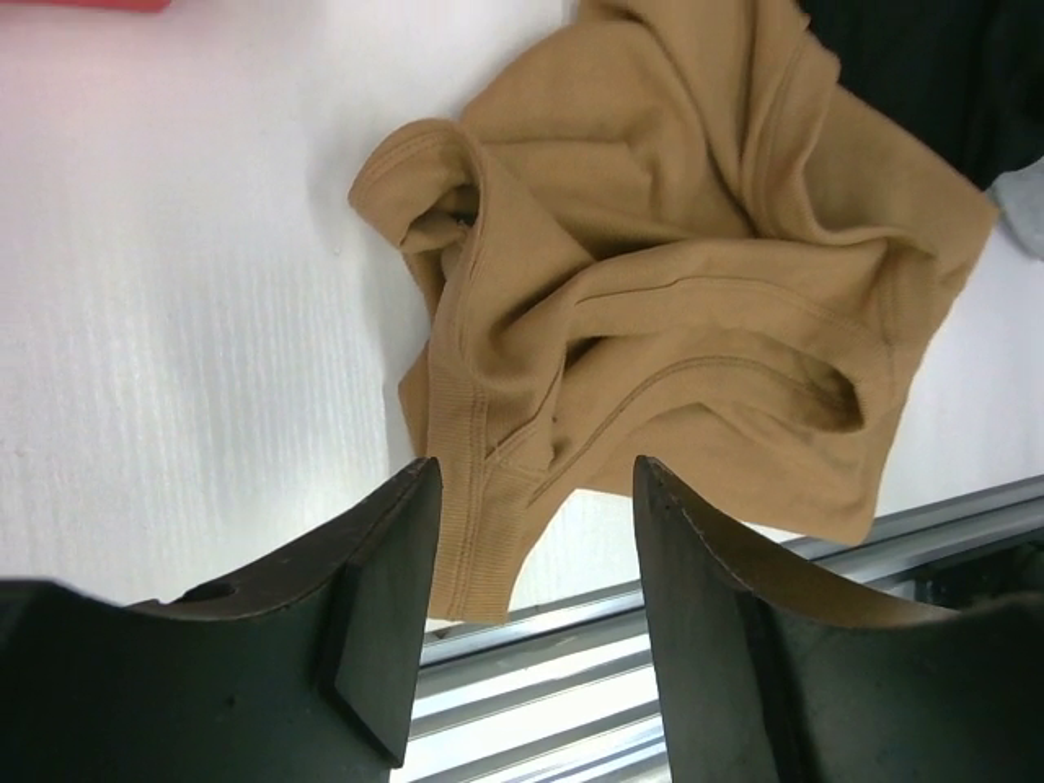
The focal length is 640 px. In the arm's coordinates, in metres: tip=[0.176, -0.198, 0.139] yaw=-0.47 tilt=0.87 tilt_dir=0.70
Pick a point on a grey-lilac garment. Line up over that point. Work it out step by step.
Grey-lilac garment: pixel (1017, 191)
Going straight down, the gripper lands at: (426, 421)
Gap right in the picture ≈ 0.361 m
Gap up in the picture ≈ 0.115 m
Picture right, in the arm's axes = (cos(yaw), sin(yaw)) = (cos(-0.47), sin(-0.47)) = (0.892, -0.453)
Picture up, in the arm's axes = (-sin(yaw), cos(yaw)) = (0.453, 0.892)
Move = gap right × picture right + gap up × picture up = 0.361 × (0.892, -0.453) + 0.115 × (0.453, 0.892) = (0.374, -0.061) m
Target = tip + move = (0.176, -0.198) + (0.374, -0.061) = (0.550, -0.259) m
Distance to move = √(0.374² + (-0.061)²) = 0.379 m
Lined up before the move (within 0.02 m)? 0.379 ≥ 0.02, so no
